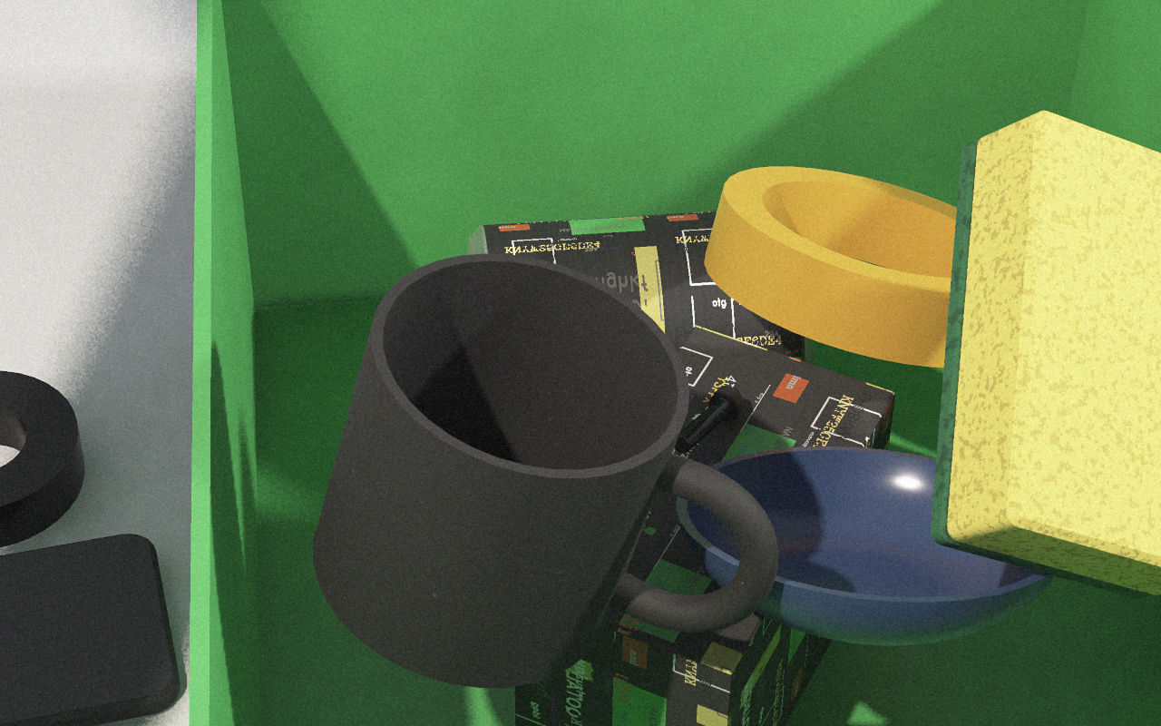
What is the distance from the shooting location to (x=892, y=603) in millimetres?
663

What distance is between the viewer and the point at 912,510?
29.74 inches

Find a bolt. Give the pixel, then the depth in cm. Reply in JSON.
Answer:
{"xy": [712, 416], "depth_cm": 77.2}

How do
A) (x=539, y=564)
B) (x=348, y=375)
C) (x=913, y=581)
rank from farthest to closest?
(x=348, y=375)
(x=913, y=581)
(x=539, y=564)

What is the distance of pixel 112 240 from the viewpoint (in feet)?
3.183

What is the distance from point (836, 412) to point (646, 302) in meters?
0.086

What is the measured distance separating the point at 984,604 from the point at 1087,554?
3.0 cm

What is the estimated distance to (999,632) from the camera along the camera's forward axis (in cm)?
83.1

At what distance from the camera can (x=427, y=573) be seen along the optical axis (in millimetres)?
651

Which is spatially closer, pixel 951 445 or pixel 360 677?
pixel 951 445

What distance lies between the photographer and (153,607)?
0.830 m

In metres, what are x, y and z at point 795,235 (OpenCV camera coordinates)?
(0.064, -0.038, 0.781)

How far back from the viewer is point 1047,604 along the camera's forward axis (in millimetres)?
840

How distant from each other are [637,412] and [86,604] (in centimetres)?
23.2

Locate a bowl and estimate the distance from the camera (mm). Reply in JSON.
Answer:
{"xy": [859, 548], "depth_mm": 748}

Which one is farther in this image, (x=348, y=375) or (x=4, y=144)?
(x=4, y=144)

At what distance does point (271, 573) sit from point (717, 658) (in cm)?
19.0

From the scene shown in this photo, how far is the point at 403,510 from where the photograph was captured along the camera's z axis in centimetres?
64.4

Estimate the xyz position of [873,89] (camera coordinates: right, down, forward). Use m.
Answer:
(0.101, -0.095, 0.899)
